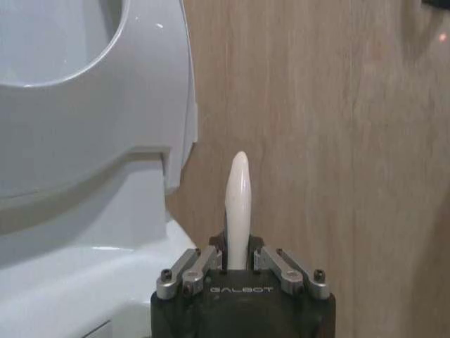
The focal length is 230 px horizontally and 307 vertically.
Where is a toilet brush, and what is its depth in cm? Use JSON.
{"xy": [237, 203], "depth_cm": 17.8}
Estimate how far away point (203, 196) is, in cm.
55.6
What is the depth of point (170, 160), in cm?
30.0
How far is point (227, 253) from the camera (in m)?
0.169
